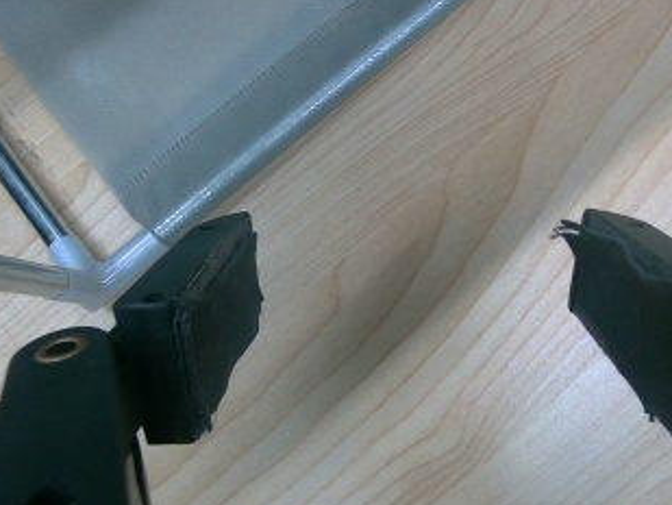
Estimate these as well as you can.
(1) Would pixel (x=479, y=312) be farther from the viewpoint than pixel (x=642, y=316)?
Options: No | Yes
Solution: Yes
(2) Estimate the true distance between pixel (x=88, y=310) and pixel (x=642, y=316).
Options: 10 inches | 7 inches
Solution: 7 inches
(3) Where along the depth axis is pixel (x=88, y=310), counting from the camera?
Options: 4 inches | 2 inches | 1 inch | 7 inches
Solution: 7 inches
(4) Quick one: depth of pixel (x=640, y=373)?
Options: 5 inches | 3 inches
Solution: 3 inches
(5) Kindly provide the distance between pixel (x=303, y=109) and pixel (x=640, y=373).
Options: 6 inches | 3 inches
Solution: 6 inches
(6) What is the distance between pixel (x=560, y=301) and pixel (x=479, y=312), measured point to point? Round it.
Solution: 1 inch
